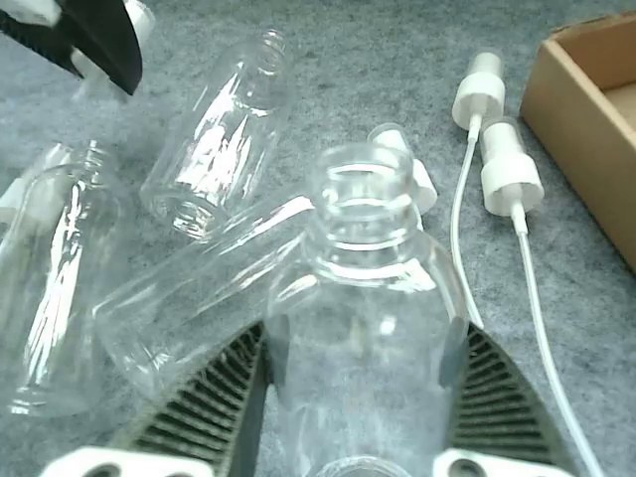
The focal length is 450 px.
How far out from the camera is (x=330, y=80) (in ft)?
0.814

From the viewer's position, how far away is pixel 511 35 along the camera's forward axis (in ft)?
0.846

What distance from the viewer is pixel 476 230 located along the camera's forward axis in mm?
194

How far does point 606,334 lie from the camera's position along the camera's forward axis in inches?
6.61

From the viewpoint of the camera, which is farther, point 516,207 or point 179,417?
point 516,207

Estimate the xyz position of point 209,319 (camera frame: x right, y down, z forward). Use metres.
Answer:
(-0.049, 0.033, 0.182)

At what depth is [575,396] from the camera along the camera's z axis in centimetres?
15.8

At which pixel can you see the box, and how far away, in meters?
(581,94), 0.176 meters

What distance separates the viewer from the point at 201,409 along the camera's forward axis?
90mm

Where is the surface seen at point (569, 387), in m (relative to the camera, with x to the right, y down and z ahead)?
(0.085, 0.053, 0.160)

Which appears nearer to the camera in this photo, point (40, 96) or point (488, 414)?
point (488, 414)

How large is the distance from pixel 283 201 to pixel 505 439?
0.148 meters

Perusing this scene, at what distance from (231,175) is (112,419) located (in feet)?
0.379

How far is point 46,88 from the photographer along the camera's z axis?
261 millimetres

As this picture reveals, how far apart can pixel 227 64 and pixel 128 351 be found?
0.169m

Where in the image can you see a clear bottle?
[363,299]

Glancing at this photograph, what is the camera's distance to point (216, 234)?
0.663ft

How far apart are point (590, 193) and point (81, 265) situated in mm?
221

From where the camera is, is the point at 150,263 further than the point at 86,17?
Yes
